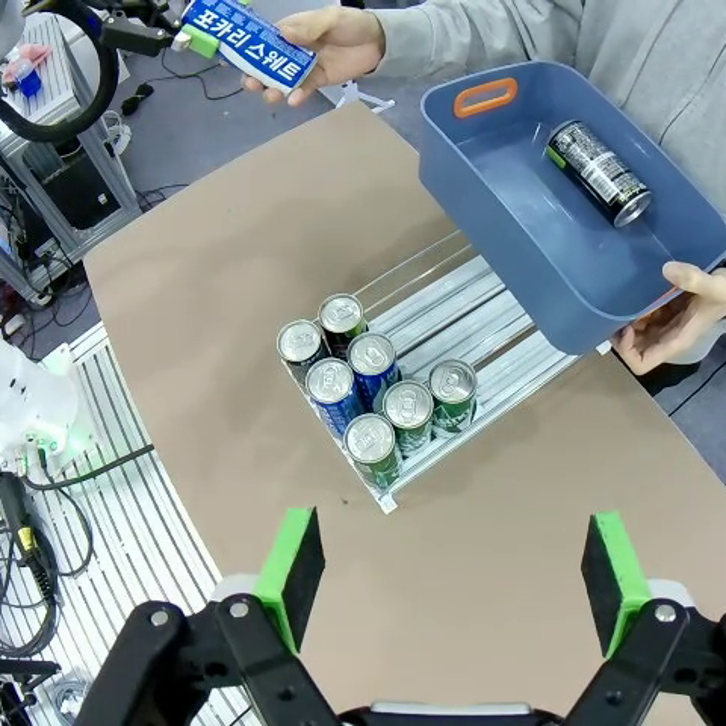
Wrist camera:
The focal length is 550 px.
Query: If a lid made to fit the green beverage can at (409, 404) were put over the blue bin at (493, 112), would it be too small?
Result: Yes
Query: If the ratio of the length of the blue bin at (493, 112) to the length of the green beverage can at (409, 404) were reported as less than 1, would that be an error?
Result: Yes
